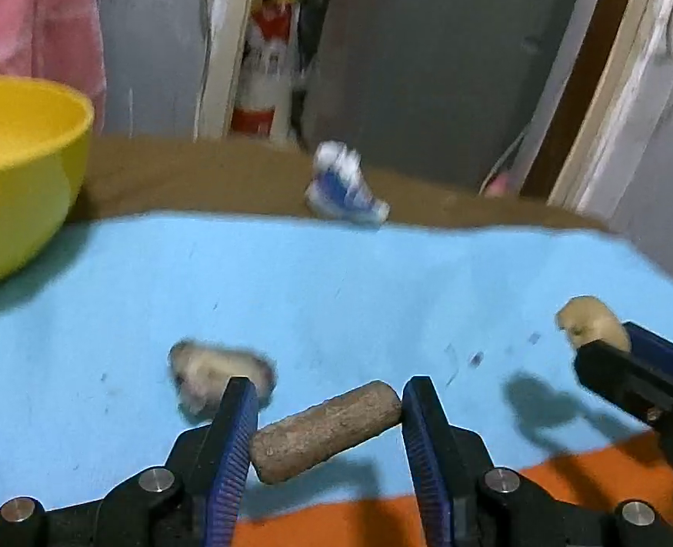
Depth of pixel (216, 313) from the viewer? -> The distance from the camera to pixel (216, 313) is 187mm.
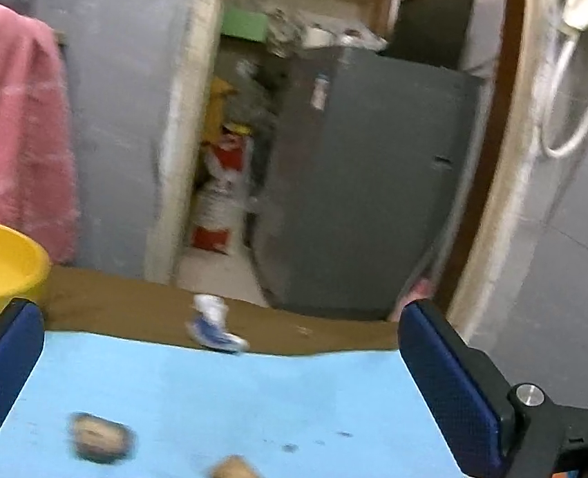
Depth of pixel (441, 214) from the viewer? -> The distance from the camera to pixel (441, 214) is 1266mm.
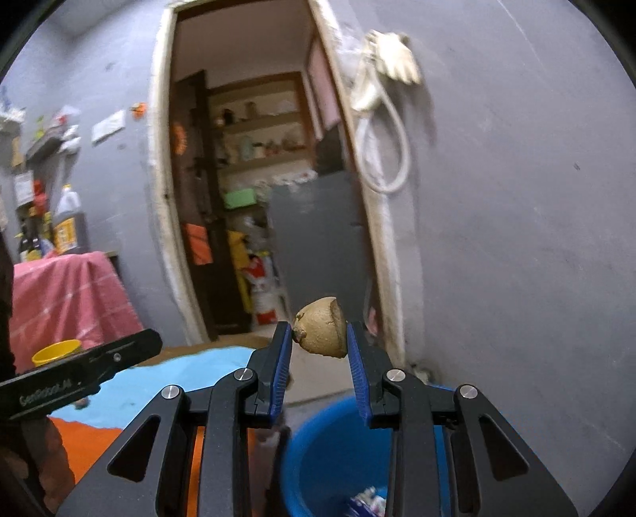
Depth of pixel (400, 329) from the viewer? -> The distance from the camera to pixel (400, 329) is 853mm.
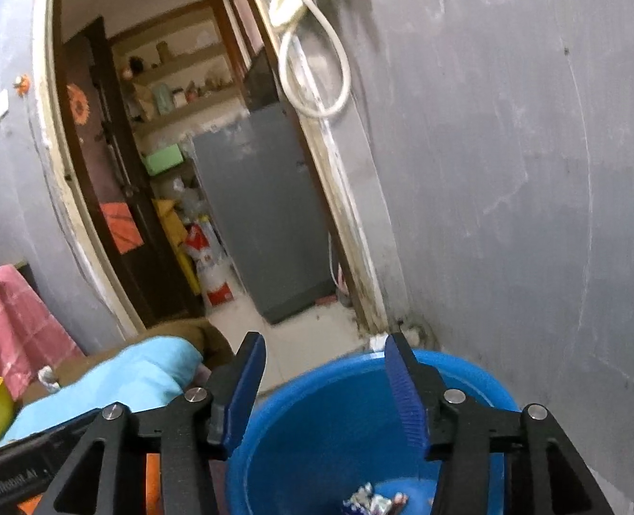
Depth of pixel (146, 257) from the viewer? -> The distance from the camera to pixel (146, 257) is 1375mm.
